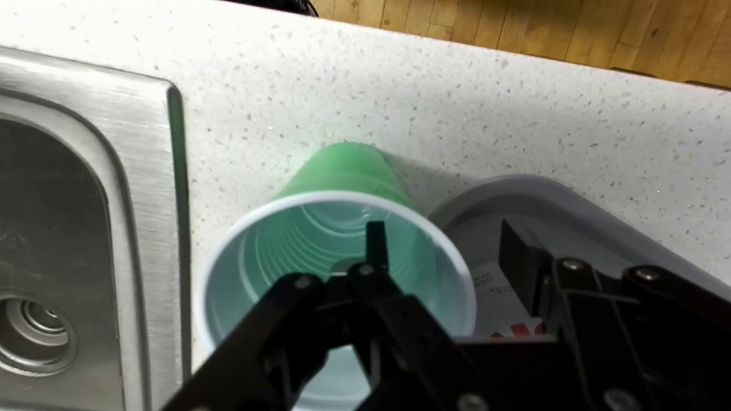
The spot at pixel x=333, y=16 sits 99.2 cm from the camera.
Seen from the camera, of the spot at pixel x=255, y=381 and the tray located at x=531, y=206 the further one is the tray located at x=531, y=206.
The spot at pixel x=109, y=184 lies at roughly 24.0 cm from the camera.
